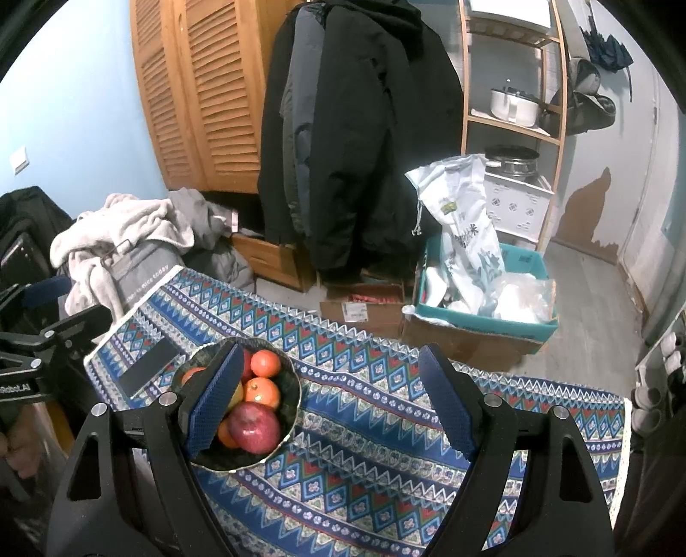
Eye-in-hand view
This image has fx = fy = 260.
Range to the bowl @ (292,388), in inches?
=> about 14.4 in
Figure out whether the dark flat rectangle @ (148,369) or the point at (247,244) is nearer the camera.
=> the dark flat rectangle @ (148,369)
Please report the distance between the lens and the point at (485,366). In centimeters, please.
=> about 57.8 cm
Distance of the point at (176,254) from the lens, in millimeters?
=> about 680 mm
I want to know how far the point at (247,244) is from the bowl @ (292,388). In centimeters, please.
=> about 79.4 cm
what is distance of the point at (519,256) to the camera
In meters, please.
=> about 0.611 m
